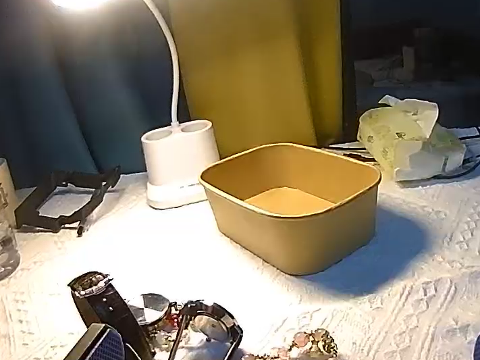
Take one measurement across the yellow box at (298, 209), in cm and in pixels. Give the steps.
Real size ≈ 14.6 cm
Opposite edges: (209, 199), (374, 218)
Size in pixels = √((374 - 209)² + (218 - 199)²) = 166 px
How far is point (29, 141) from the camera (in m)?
0.53
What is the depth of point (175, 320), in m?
0.28
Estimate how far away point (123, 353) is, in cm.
10.7
